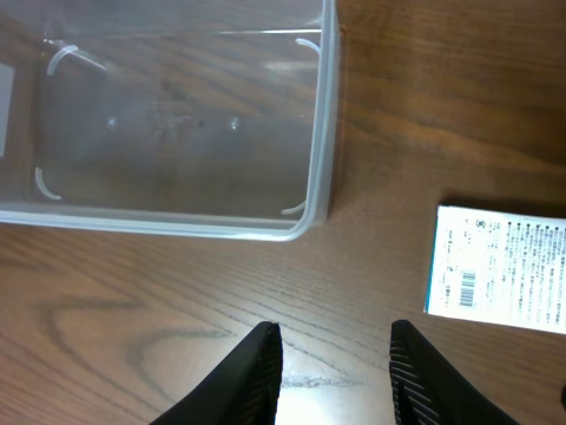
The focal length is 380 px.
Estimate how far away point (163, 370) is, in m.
0.32
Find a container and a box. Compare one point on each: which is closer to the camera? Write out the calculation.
Container: at (147, 106), depth ≈ 34.2 cm
Box: at (553, 275), depth ≈ 25.0 cm
Depths: 25.0 < 34.2
Closer to the camera: box
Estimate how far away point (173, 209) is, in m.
0.33
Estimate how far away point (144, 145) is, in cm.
34.0
